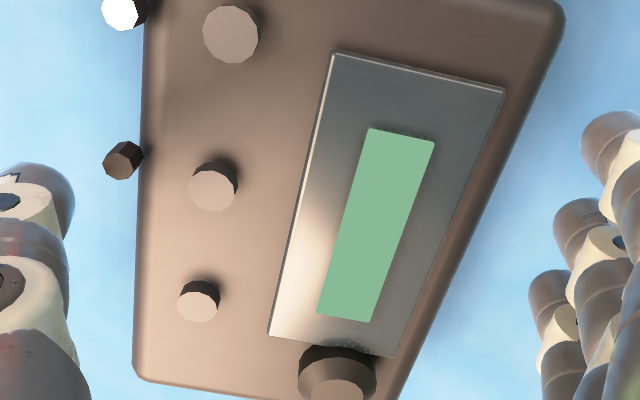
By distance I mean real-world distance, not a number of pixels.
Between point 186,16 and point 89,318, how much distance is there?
0.20 metres

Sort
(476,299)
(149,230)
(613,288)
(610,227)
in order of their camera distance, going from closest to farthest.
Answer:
(613,288)
(610,227)
(149,230)
(476,299)

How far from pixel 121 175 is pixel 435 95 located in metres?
0.10

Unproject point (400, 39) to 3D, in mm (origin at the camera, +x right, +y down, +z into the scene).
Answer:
(24, -48, 141)

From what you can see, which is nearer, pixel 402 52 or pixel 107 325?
pixel 402 52

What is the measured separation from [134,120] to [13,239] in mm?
106

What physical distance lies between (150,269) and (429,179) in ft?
0.37

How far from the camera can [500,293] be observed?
25.2cm

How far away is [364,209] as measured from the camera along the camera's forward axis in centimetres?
16.2

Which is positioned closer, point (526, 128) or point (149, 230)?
point (149, 230)

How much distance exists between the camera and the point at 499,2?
137mm

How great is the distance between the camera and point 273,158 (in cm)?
16.1

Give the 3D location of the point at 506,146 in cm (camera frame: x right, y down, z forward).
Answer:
(6.3, -1.8, 15.9)

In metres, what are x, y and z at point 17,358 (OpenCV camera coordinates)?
(-0.052, 0.027, 0.081)

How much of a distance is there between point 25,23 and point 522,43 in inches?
7.33

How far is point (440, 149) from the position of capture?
15.4 cm

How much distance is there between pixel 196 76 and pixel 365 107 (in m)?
0.05

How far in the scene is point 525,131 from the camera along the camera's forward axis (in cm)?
20.7

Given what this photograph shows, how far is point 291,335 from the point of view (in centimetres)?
19.6

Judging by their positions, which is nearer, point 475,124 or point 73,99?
point 475,124

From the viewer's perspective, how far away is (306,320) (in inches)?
7.55

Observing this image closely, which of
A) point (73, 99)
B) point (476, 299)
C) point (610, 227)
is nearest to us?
point (610, 227)

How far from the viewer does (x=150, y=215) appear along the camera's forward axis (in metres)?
0.17
